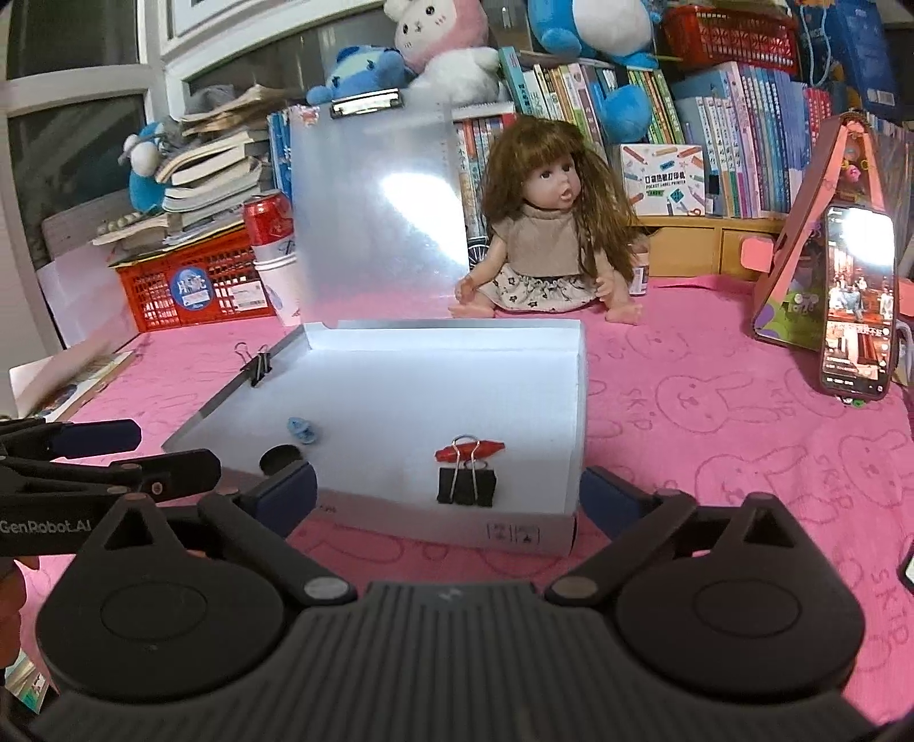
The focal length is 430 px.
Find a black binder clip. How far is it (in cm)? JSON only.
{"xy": [468, 483], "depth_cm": 24.7}
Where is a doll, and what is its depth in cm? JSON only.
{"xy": [557, 209], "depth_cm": 43.9}
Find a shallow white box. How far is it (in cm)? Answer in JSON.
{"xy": [388, 392], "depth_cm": 36.6}
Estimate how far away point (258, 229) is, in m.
0.485
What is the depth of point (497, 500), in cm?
24.4
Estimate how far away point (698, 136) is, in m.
0.451
